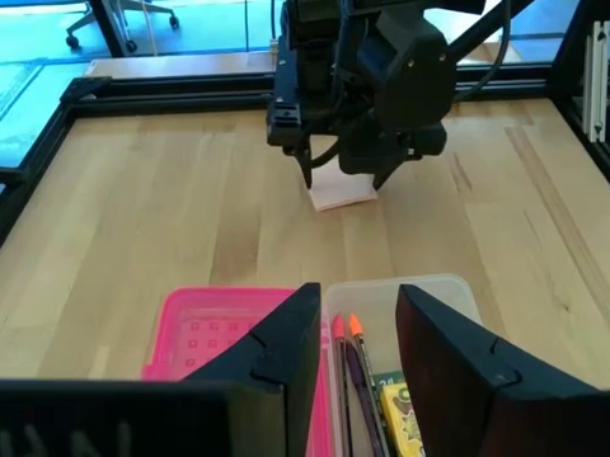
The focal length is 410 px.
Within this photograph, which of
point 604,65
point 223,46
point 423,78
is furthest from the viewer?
point 223,46

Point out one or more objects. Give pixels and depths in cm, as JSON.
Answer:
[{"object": "pens", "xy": [355, 368], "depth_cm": 34.5}]

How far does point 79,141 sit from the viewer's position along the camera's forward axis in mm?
597

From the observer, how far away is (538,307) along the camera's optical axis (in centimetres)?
38.4

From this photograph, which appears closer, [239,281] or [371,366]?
[371,366]

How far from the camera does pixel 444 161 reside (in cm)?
52.7

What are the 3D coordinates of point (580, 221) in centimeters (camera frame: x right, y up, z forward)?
(31.2, 0.8, 45.0)

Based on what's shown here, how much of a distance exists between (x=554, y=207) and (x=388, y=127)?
0.272m

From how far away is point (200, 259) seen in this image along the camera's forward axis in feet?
1.466

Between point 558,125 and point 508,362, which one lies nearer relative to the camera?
point 508,362

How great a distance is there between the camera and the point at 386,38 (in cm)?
30.7

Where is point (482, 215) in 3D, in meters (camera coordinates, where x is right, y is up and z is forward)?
(0.204, 0.015, 0.464)

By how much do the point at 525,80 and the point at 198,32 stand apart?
2.354 m

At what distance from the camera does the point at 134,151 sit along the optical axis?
0.575 metres

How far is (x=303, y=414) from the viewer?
75 mm

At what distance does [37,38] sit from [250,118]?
320.9 cm

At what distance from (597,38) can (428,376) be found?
2.113 ft

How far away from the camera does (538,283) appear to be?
1.314 ft
